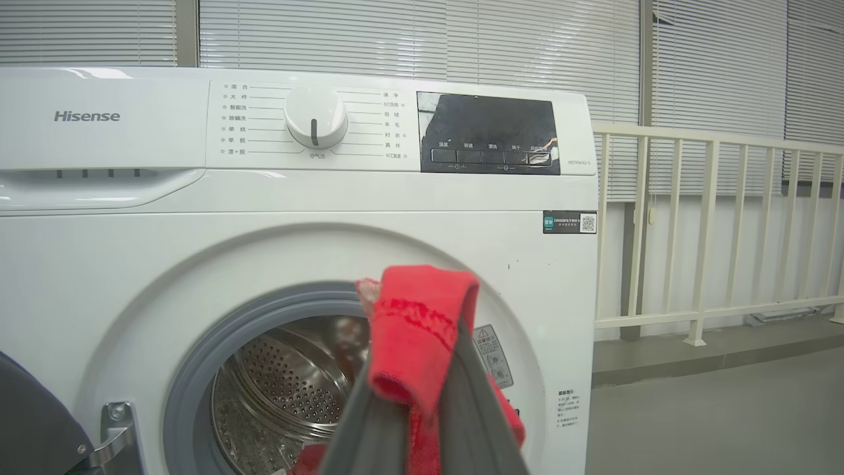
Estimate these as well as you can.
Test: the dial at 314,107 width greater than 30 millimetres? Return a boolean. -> True
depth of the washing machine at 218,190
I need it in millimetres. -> Close to 281 millimetres.
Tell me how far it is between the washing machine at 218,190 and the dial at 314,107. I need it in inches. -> 4.4 inches
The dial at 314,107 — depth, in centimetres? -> Looks like 28.0 centimetres.
